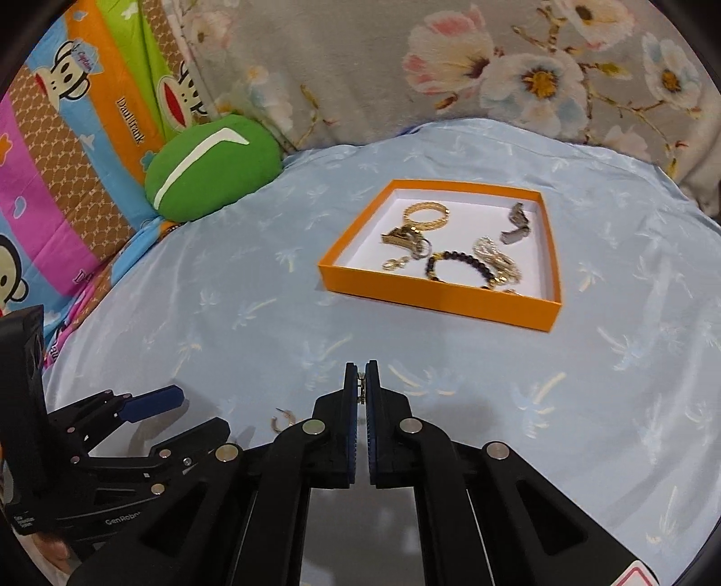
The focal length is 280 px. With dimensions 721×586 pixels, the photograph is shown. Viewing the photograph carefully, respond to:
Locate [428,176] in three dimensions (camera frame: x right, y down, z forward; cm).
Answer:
(10.8, -20.7, 41.4)

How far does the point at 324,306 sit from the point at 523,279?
188 millimetres

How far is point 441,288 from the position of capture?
0.203 meters

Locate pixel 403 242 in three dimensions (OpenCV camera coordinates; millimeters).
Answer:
(43, -65, 291)

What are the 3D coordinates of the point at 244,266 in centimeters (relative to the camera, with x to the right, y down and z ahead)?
(-15.3, -4.8, 33.8)

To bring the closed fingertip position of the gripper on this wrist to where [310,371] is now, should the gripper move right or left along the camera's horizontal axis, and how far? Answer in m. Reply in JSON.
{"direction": "left", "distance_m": 0.041}

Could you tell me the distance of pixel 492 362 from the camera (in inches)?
7.09

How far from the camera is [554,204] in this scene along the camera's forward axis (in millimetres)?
303

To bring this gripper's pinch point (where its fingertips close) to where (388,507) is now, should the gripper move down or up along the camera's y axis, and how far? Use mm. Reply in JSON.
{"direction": "down", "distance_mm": 79}

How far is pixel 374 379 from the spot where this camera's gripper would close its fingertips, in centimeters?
2.1

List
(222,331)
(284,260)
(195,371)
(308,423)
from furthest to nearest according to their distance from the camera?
(284,260) > (222,331) > (195,371) > (308,423)

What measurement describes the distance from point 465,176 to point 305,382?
385 millimetres

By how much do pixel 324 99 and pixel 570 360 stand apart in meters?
0.626

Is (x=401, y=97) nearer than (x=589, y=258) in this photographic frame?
No

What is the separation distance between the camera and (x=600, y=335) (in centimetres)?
16.6

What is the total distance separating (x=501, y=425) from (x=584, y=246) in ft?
0.782

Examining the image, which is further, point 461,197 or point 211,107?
point 211,107

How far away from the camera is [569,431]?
128 mm

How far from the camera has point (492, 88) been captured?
0.358 metres

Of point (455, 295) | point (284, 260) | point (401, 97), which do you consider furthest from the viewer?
point (401, 97)

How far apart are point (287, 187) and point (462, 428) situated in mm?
503

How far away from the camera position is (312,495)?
0.138m

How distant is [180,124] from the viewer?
1.741 ft

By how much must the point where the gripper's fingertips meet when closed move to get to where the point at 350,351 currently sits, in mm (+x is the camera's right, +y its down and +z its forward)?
(-10, 1, 83)

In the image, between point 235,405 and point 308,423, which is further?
point 235,405

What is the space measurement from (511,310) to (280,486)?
0.189 metres

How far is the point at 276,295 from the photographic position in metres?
0.282
